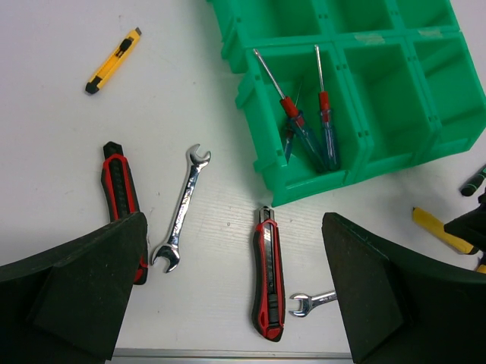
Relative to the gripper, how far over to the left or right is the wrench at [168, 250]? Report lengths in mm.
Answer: The left-right offset of the wrench at [168, 250] with respect to the end effector is 81 millimetres left.
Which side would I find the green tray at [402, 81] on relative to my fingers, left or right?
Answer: Aligning the TCP with the green tray at [402, 81] requires a shift to the right.
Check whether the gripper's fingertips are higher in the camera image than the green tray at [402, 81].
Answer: No.
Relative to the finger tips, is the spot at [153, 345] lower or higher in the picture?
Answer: In the picture, the spot at [153, 345] appears lower than the finger tips.
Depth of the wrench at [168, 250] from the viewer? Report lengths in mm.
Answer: The distance between the lens and the wrench at [168, 250] is 338 millimetres.
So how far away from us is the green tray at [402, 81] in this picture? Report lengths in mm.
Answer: The range from the camera to the green tray at [402, 81] is 408 millimetres.
